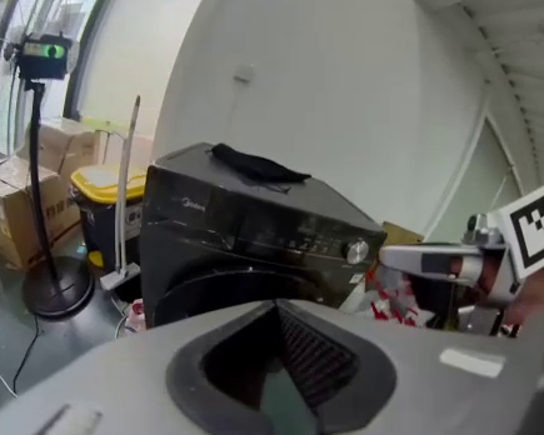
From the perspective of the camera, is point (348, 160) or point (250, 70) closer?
point (250, 70)

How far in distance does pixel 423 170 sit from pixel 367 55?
0.930 meters

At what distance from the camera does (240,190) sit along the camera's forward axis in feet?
1.087

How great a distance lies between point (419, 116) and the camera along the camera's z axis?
3.347 feet

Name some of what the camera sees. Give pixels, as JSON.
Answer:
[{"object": "round dark door", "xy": [194, 294]}]

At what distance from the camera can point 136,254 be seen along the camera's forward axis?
3.071 ft

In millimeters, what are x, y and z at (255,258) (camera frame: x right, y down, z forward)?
(-34, 86, 393)

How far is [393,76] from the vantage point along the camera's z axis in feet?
2.914

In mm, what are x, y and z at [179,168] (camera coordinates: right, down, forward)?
(-173, -92, 324)

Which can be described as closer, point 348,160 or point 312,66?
point 312,66

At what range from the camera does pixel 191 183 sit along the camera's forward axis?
312 mm

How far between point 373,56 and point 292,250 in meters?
1.234

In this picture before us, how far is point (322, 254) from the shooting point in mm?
417

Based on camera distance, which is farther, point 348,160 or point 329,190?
point 348,160

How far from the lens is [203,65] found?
2.456 feet

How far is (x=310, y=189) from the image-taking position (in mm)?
585

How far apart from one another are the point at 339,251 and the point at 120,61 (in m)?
1.645

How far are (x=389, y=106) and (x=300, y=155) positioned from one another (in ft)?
2.206
